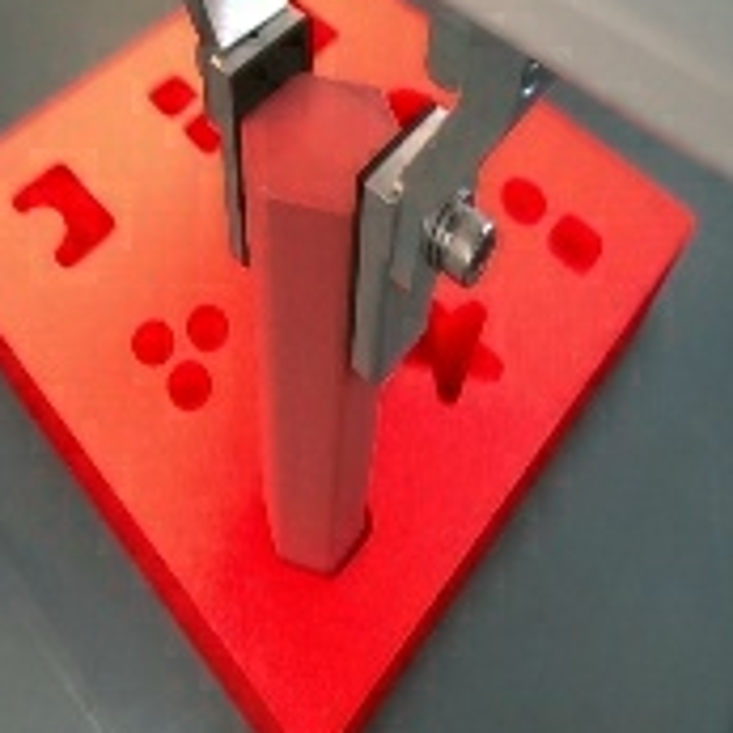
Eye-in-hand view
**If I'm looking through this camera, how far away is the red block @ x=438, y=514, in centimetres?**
About 21.6 centimetres.

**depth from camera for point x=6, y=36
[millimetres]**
379 millimetres or so.

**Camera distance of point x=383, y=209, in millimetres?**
Somewhere near 116 millimetres.

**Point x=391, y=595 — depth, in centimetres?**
I'd say 20.2 centimetres.

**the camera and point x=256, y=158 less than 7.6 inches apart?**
yes

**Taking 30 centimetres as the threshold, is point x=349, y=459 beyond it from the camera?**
no

